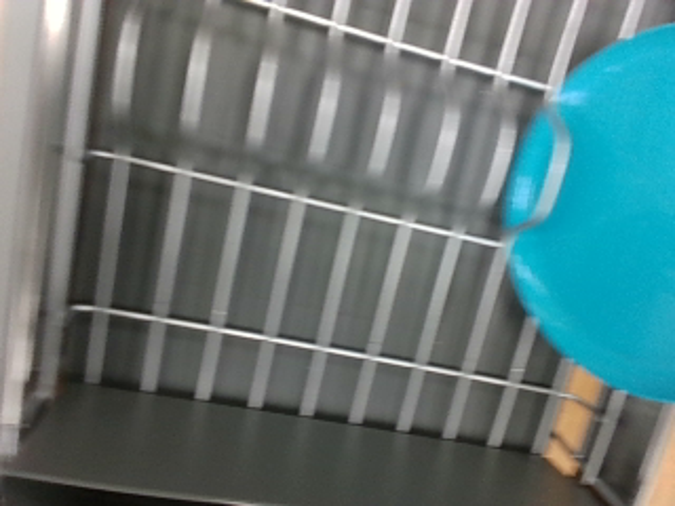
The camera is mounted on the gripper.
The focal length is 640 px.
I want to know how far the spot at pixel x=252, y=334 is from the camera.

around 37.0 cm

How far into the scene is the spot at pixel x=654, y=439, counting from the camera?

around 34.5 cm

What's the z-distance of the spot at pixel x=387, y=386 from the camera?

around 39.3 cm

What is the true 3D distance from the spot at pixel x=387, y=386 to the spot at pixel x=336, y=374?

around 3.3 cm

